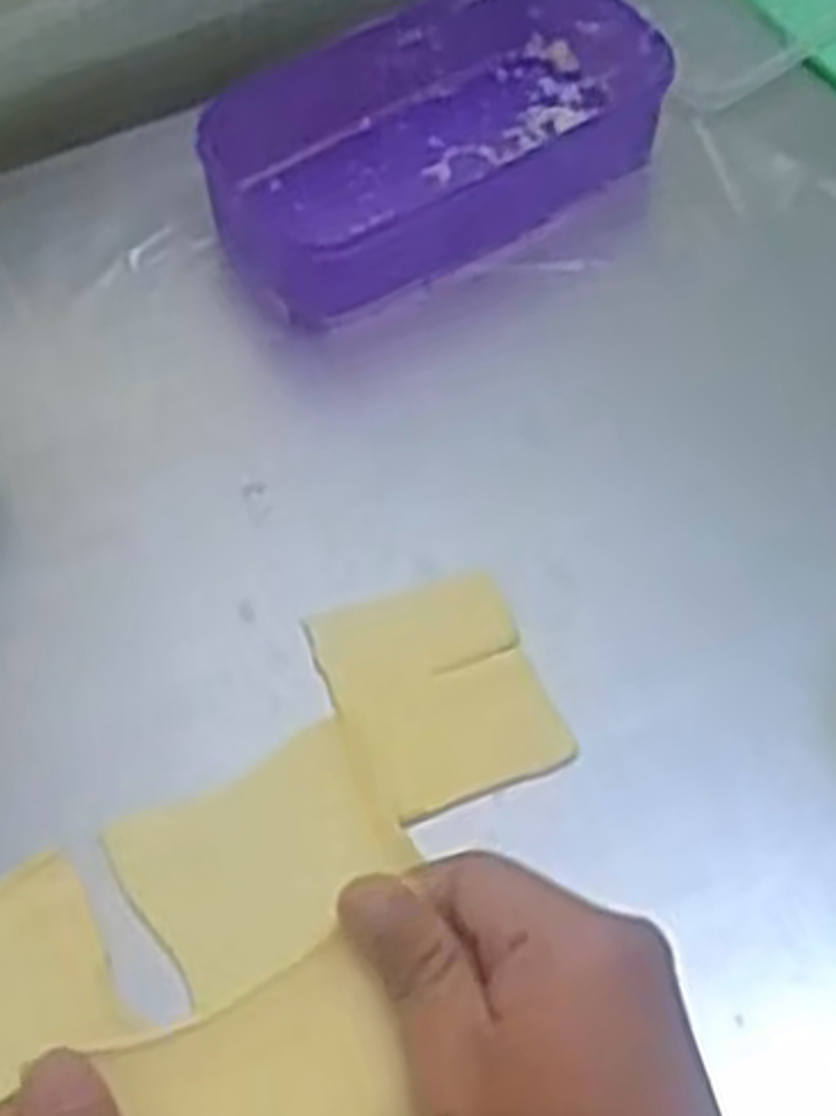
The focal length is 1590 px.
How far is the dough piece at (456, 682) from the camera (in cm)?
60.9
